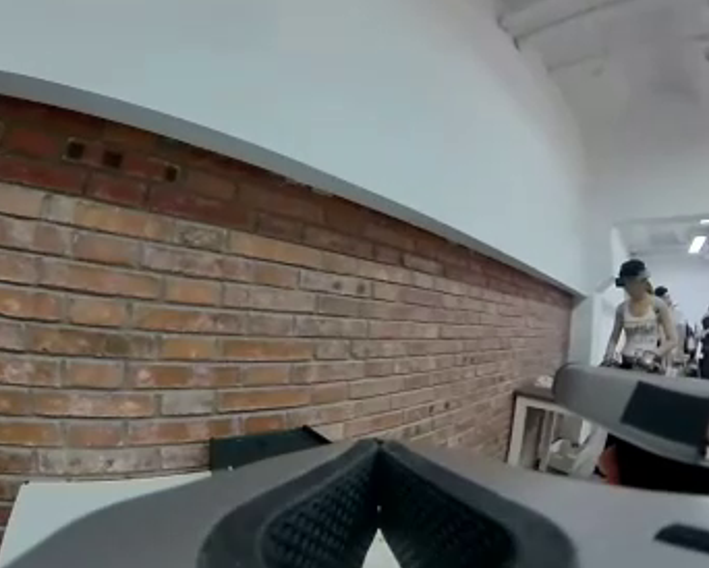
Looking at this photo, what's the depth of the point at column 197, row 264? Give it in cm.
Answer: The camera is 63.0 cm from the point at column 197, row 264.
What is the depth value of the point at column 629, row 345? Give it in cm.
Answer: 177.4 cm from the camera.
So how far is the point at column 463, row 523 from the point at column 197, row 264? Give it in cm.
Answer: That's roughly 67.6 cm.
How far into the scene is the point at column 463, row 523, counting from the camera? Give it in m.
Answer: Depth: 0.065 m.
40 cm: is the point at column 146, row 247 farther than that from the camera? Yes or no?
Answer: yes
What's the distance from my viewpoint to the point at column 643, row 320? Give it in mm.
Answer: It's roughly 1690 mm from the lens.
